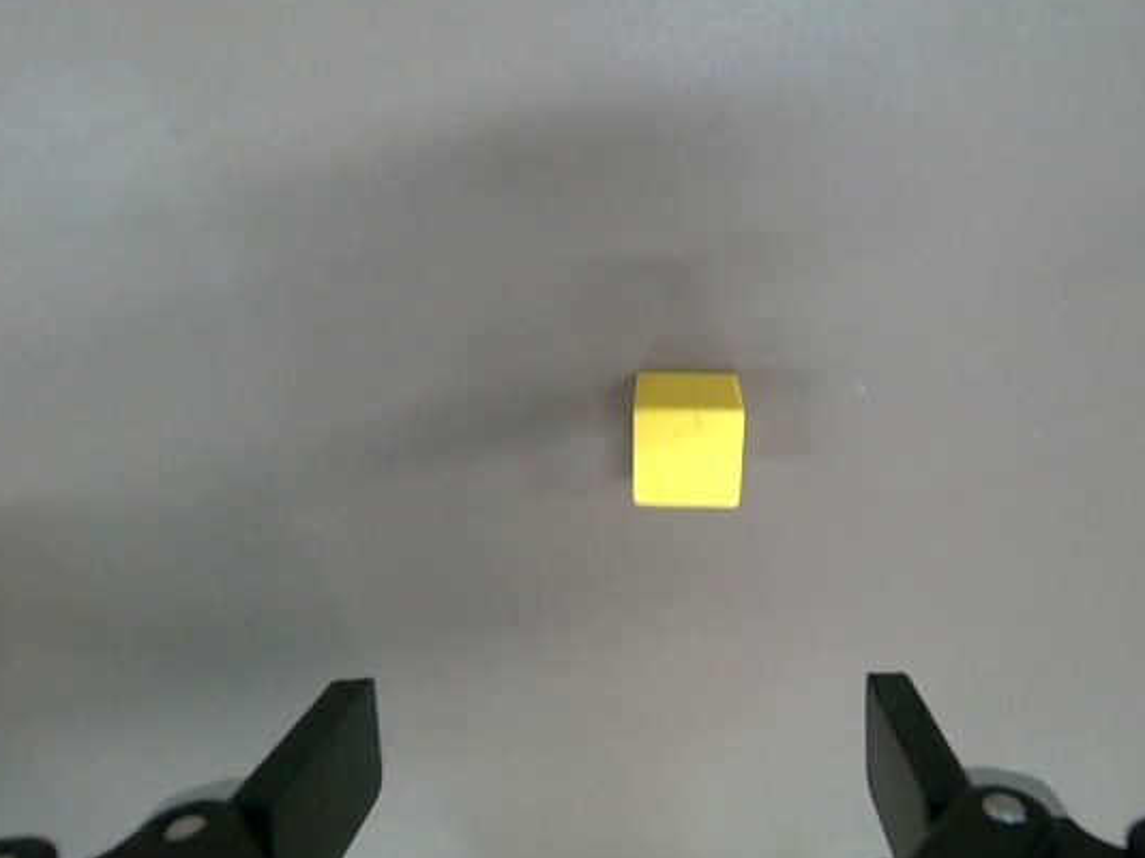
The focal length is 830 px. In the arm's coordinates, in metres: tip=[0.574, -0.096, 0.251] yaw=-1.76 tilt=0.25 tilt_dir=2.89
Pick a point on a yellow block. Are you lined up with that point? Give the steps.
Yellow block: at (689, 412)
Where the gripper would land: (658, 320)
Gap right in the image ≈ 0.014 m
Gap up in the image ≈ -0.031 m
Image right, in the arm's axes = (cos(yaw), sin(yaw)) = (cos(-1.76), sin(-1.76)) = (-0.188, -0.982)
Image up, in the arm's axes = (-sin(yaw), cos(yaw)) = (0.982, -0.188)
Move = gap right * image right + gap up * image up = 0.014 * (-0.188, -0.982) + (-0.031) * (0.982, -0.188) = (-0.033, -0.008) m
New position = tip + move = (0.574, -0.096) + (-0.033, -0.008) = (0.541, -0.104) m
Length of the move = sqrt((-0.033)^2 + (-0.008)^2) = 0.034 m
Lined up (within 0.02 m)? 0.034 >= 0.02, so no
